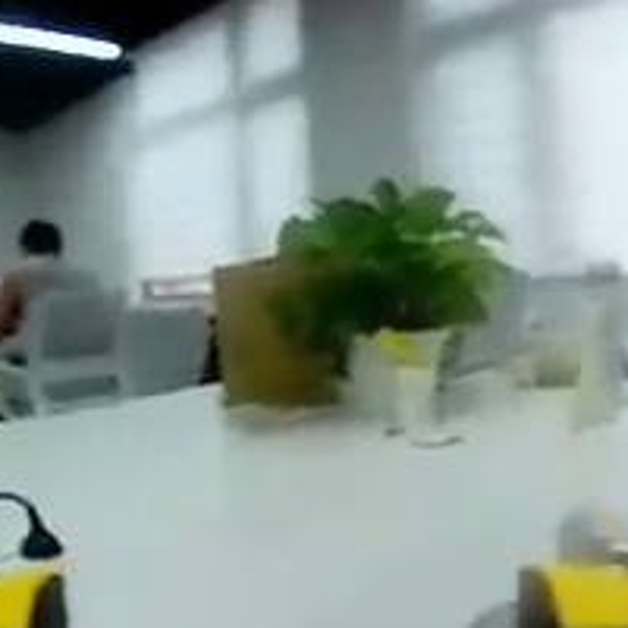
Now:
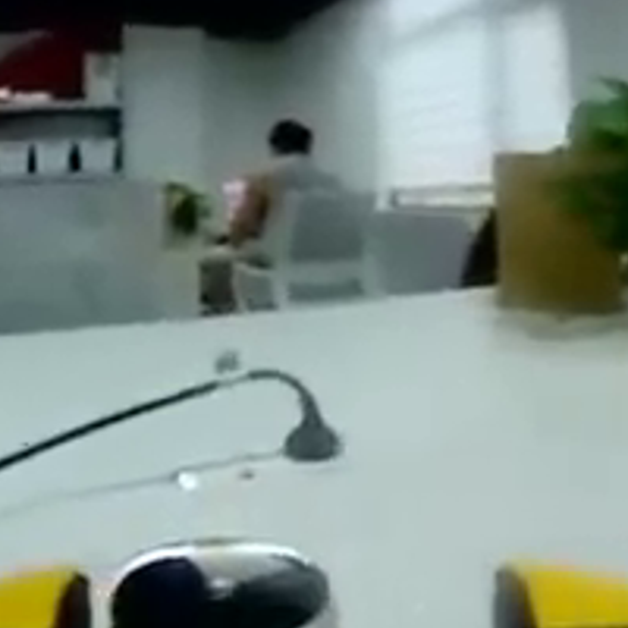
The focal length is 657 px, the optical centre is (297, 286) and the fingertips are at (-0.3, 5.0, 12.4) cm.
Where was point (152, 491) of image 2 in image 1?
out of view
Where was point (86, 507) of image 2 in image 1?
out of view
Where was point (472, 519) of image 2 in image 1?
[189, 603]
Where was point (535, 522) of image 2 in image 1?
[243, 601]
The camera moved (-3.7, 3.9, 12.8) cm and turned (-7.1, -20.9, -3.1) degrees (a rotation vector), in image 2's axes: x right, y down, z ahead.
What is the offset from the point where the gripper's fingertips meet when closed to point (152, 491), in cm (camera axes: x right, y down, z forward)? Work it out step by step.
In image 1: out of view, so can't triangulate
Depth by eye ≈ 37.1 cm
Right of the camera ≈ -8.6 cm
Down from the camera ≈ 12.2 cm
Offset = (right, down, depth) − fingertips = (-8.6, 12.2, 37.1) − (-0.3, 5.0, 12.4) = (-8.3, 7.2, 24.7) cm
Between the fingers? no
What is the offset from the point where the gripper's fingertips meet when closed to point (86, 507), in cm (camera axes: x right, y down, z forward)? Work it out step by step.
In image 1: out of view, so can't triangulate
Depth by eye ≈ 34.6 cm
Right of the camera ≈ -12.0 cm
Down from the camera ≈ 12.6 cm
Offset = (right, down, depth) − fingertips = (-12.0, 12.6, 34.6) − (-0.3, 5.0, 12.4) = (-11.7, 7.6, 22.2) cm
Between the fingers? no
